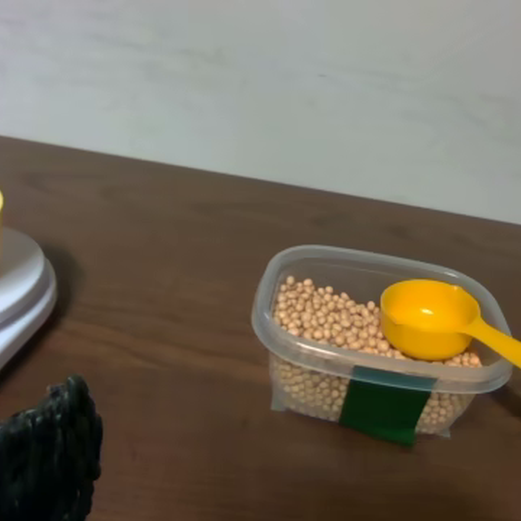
[request] Determine whether the bright yellow scoop is within 50 centimetres of the end-effector fingertips.
[reply] Yes.
